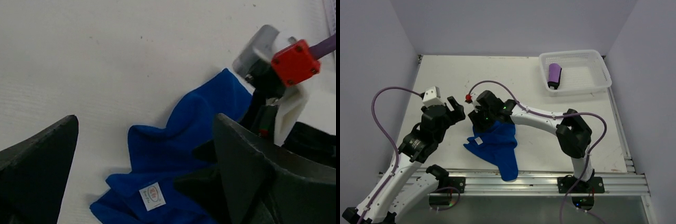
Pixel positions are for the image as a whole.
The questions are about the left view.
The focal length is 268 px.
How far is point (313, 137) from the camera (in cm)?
17.2
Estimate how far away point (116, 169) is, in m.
0.349
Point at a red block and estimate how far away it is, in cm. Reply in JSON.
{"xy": [295, 63], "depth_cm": 13.0}
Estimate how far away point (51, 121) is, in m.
0.340
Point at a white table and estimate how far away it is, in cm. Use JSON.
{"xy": [74, 11], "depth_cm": 39.3}
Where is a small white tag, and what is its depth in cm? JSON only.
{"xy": [153, 196], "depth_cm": 33.2}
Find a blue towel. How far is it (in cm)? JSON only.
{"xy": [176, 147], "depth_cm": 36.8}
